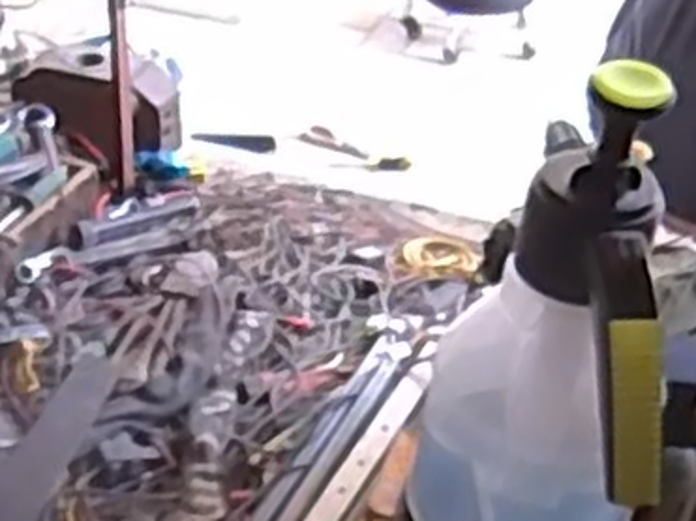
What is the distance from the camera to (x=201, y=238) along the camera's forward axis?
1343 millimetres

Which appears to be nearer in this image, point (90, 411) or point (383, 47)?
point (90, 411)

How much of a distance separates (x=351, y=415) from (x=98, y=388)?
0.238 meters

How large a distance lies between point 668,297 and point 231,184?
694 millimetres

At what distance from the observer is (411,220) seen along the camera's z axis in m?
1.462

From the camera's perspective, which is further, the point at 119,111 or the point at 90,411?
the point at 119,111

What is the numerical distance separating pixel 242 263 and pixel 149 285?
4.51 inches

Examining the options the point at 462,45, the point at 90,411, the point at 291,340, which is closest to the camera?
the point at 90,411

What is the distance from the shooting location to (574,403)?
66.8cm

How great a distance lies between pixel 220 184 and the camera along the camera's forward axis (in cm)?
149.5

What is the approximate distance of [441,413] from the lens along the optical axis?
773 millimetres

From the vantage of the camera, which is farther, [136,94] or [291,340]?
[136,94]

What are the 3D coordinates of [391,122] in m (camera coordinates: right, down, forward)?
(0.092, -0.299, 2.632)

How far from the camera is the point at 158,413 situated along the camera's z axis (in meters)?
1.104

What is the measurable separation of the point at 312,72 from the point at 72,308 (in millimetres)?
1526

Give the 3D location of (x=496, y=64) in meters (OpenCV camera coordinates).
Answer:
(0.314, -0.417, 2.596)

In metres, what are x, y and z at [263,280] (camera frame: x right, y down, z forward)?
(-0.092, 0.021, 1.297)

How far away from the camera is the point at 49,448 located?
1054 millimetres

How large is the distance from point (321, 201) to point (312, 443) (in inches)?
18.03

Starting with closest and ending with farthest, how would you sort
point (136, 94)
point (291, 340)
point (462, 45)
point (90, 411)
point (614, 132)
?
point (614, 132), point (90, 411), point (291, 340), point (136, 94), point (462, 45)

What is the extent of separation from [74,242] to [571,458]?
763 mm

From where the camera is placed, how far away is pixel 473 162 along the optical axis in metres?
2.600

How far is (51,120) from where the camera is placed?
1.380 metres
